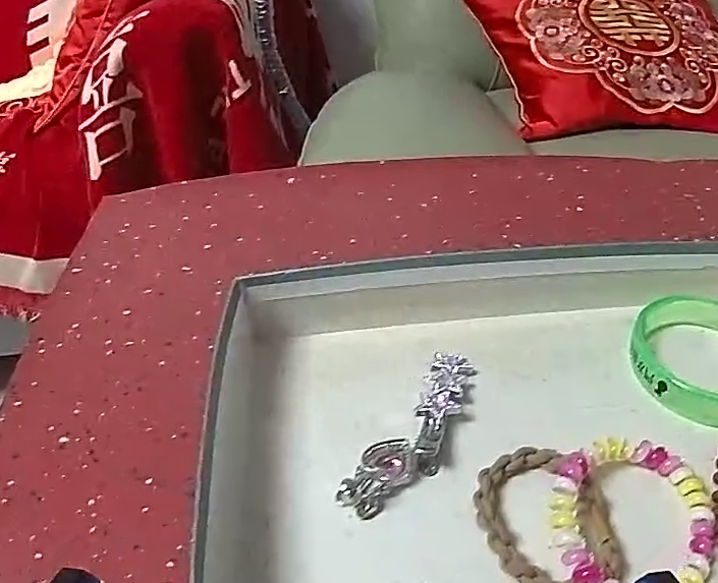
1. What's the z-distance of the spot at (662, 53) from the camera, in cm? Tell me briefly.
In this image, the depth of the spot at (662, 53) is roughly 73.1 centimeters.
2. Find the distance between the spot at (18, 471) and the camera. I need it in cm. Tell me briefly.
The spot at (18, 471) lies at roughly 23.8 centimeters from the camera.
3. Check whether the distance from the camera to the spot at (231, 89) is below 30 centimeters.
no
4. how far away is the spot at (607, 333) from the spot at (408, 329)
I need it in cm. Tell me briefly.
The distance separating the spot at (408, 329) and the spot at (607, 333) is roughly 9.2 centimeters.
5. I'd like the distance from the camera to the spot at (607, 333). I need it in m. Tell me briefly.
The z-distance from the camera to the spot at (607, 333) is 0.274 meters.
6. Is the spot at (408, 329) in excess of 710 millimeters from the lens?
no
